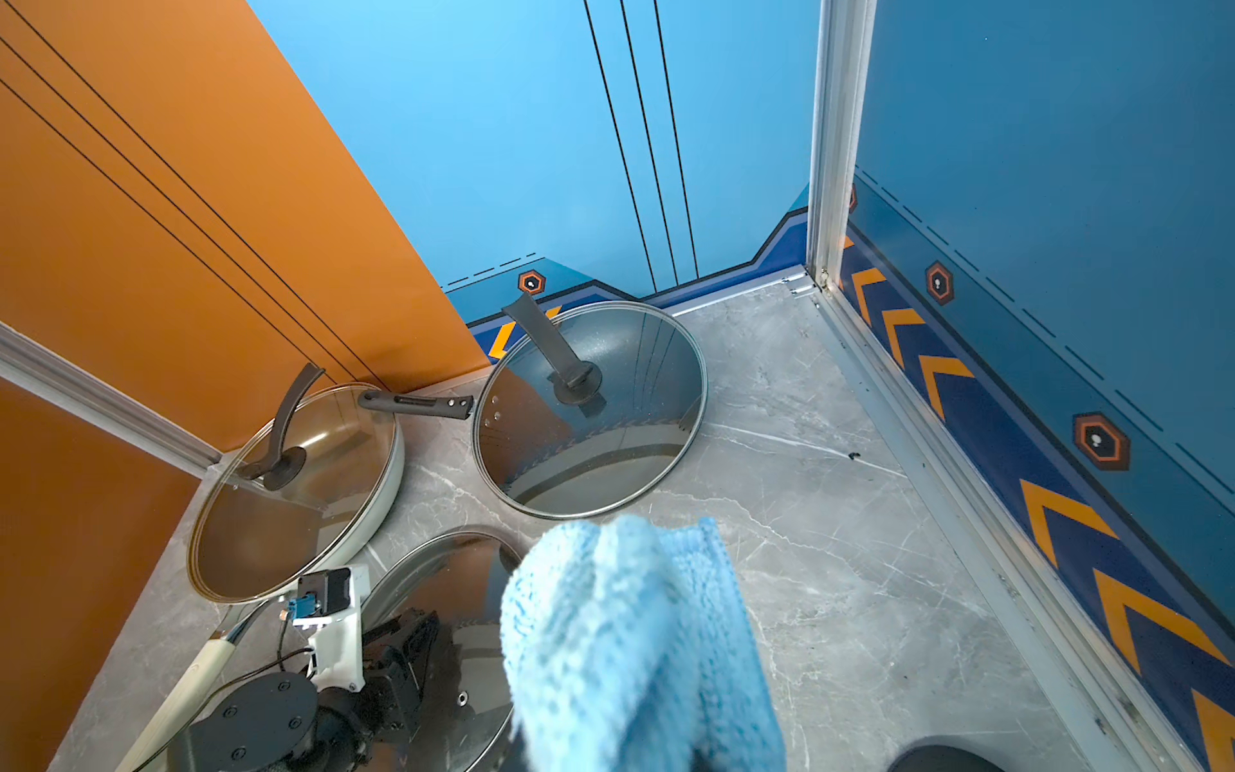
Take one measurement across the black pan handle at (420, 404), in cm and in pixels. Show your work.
Physical size ≈ 16.7 cm
Edge pixels: (358, 400), (472, 408)
Size in the image = √((472 - 358)² + (408 - 400)²) = 114 px
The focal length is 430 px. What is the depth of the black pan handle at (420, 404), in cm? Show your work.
Depth = focal length · physical size / size in the image = 430 · 16.7 / 114 = 63.0 cm
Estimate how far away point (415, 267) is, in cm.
65.2
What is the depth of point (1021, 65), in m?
0.324
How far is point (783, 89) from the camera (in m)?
0.546
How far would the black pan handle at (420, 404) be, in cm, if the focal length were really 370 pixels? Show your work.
Depth = focal length · physical size / size in the image = 370 · 16.7 / 114 = 54.2 cm
